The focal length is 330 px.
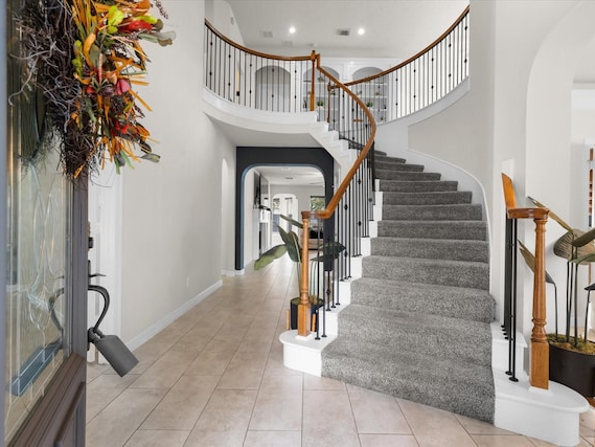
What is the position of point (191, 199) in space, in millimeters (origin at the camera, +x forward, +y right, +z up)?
(4545, -1430, 327)

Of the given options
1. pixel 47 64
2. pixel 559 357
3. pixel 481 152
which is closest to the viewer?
pixel 47 64

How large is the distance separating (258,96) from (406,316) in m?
7.94

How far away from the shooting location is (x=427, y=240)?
11.4 feet

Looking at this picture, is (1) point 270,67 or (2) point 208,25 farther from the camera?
(1) point 270,67

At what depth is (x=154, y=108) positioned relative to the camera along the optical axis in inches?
134

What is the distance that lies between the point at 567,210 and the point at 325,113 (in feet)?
22.1

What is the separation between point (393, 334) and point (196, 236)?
10.2 feet

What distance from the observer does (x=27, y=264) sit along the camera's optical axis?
76 cm

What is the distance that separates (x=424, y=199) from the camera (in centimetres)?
430

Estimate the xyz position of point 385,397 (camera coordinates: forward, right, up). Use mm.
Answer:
(2287, 612, -1205)

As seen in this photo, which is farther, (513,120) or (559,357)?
(513,120)

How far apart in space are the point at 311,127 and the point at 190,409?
4.68 metres

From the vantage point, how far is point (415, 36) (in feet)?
25.4

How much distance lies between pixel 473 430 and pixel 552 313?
1.18 m

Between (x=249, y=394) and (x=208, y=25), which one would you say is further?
(x=208, y=25)

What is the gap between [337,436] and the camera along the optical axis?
74.1 inches

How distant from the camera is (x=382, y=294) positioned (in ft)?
10.0

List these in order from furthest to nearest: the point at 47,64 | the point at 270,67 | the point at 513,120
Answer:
the point at 270,67 > the point at 513,120 > the point at 47,64

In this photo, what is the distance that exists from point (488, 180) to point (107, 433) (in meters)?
3.44

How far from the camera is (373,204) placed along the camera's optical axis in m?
4.24

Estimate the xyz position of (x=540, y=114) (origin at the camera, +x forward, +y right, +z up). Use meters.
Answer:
(2.42, 1.81, 0.81)

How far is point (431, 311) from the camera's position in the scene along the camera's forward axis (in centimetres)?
282
